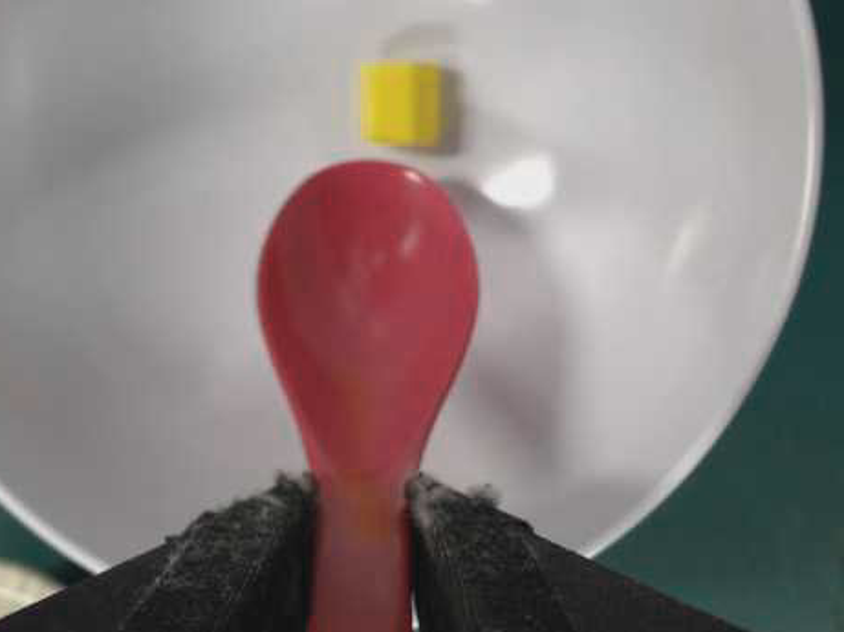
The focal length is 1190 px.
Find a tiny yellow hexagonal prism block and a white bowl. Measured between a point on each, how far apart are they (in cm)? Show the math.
Tiny yellow hexagonal prism block: at (400, 90), depth: about 22.8 cm
White bowl: at (70, 169), depth: about 23.1 cm
Difference in the image plane: about 6.6 cm
Depth difference = 23.1 - 22.8 = 0.3 cm
Distance = sqrt(difference in the image plane^2 + depth difference^2) = sqrt(6.6^2 + 0.3^2) = 6.6 cm
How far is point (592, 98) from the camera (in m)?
0.222
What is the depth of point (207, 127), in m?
0.242
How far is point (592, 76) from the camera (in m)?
0.221
